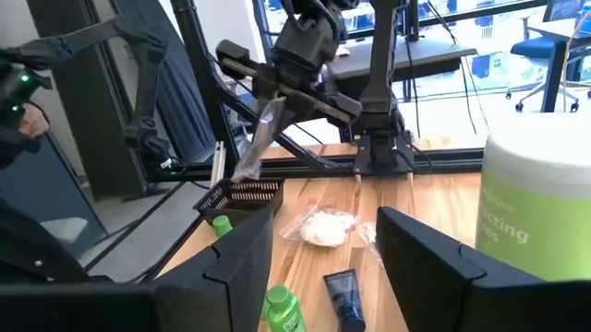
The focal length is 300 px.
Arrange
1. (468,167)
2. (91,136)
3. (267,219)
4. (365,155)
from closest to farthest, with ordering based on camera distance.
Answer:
(267,219) → (468,167) → (365,155) → (91,136)

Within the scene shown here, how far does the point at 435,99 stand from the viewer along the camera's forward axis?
343.7cm

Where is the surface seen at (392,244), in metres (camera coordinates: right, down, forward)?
(0.028, 0.024, 0.091)

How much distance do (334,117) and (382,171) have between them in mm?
285

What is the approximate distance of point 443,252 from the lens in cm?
6.9

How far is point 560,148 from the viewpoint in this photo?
223 mm

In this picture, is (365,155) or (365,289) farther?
(365,155)

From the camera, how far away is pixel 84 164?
2.730 m

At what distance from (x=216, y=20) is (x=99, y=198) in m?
2.194

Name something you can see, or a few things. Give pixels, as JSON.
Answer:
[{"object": "clear plastic packet", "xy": [260, 134]}]

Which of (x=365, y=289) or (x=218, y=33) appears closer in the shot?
(x=365, y=289)

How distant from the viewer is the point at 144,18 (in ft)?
8.567

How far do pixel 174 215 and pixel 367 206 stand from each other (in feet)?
6.710

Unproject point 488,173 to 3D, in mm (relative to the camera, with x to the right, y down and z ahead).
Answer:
(169, 7, 267)

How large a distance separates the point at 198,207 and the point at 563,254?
520mm

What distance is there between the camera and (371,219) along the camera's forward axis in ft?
1.706

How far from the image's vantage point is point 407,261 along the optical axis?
0.082 metres

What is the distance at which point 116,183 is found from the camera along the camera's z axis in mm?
2733
